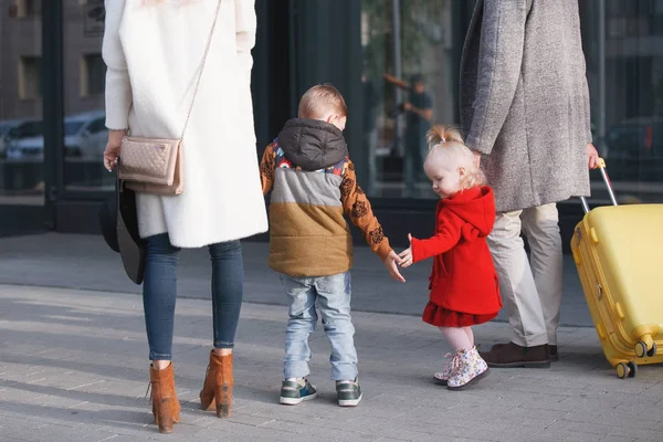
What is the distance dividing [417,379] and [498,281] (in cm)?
57

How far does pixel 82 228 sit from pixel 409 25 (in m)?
4.69

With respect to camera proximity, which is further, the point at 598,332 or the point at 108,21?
the point at 598,332

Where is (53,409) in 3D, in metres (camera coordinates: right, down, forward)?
(-1.13, 0.77, 8.28)

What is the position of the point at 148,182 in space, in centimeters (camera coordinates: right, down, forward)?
(-68, -14, 762)

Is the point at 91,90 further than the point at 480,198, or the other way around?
the point at 91,90

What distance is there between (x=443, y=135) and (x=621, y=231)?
98 centimetres

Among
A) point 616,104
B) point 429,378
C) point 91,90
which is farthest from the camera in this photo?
point 91,90

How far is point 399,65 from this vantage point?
1958 cm

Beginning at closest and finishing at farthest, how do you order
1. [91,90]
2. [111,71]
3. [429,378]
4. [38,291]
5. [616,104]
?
[111,71], [429,378], [38,291], [616,104], [91,90]

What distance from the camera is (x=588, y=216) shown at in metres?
9.32

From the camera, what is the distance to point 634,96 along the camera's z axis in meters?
17.1

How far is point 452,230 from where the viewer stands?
332 inches

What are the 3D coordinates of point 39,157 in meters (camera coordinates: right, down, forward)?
(-3.26, -0.71, 22.73)

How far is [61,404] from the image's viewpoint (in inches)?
331

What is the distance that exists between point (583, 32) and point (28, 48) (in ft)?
25.5

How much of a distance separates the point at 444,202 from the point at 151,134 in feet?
5.07

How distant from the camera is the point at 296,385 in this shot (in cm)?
835

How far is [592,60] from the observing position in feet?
57.0

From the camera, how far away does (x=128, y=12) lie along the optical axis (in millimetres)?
7416

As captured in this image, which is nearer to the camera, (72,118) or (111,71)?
(111,71)

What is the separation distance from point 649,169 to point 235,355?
751 cm

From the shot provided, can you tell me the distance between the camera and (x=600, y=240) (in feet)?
29.7
